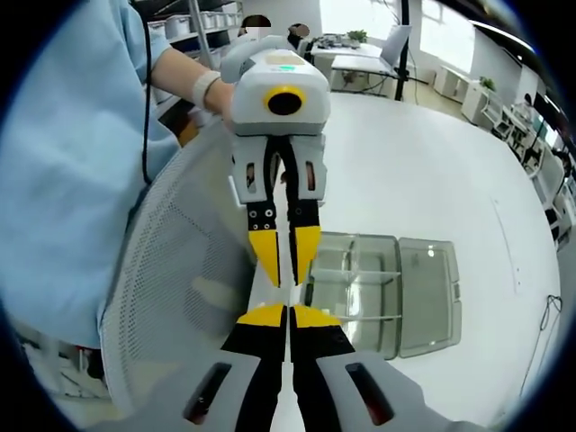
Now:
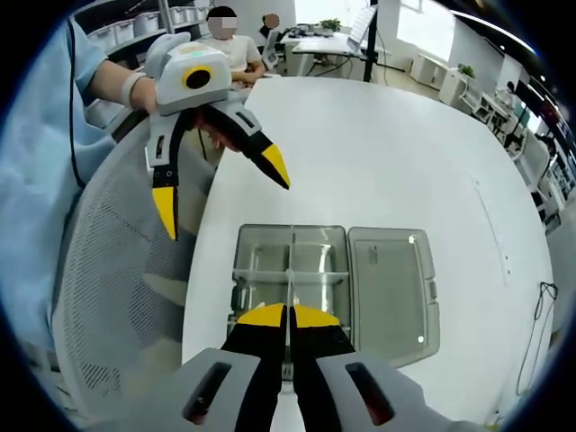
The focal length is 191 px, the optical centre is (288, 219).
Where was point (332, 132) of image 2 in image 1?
[376, 152]
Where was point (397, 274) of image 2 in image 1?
[431, 277]
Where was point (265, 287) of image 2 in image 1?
[326, 286]
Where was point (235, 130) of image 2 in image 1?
moved
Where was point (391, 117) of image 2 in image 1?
[423, 138]
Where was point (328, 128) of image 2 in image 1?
[372, 147]
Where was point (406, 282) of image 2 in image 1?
[438, 283]
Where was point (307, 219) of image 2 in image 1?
[361, 229]
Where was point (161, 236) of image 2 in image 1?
[224, 237]
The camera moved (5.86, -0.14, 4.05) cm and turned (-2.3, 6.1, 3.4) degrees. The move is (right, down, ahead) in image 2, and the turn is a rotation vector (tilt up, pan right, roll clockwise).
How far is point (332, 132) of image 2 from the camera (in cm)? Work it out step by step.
In image 1: (376, 152)
Lens distortion: too large to triangulate
Depth ≈ 35.2 cm
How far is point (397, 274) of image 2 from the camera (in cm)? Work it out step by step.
In image 1: (431, 277)
Lens distortion: too large to triangulate
Depth ≈ 18.7 cm
